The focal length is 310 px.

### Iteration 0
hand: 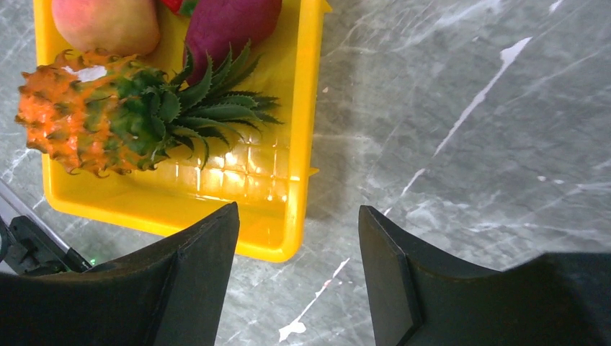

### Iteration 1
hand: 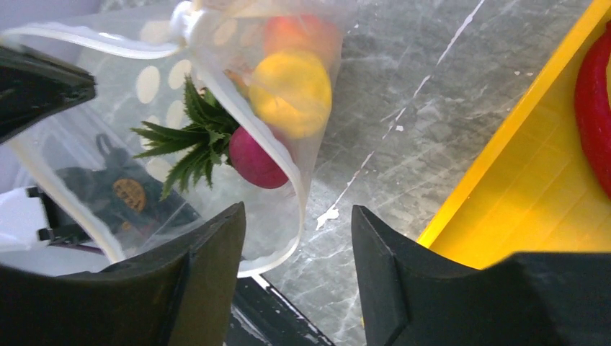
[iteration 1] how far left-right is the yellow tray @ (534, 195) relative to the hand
right 22.2 cm

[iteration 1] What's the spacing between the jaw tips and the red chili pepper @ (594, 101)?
27.7 cm

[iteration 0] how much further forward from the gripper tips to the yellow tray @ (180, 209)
7.4 cm

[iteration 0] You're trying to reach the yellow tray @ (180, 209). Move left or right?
left

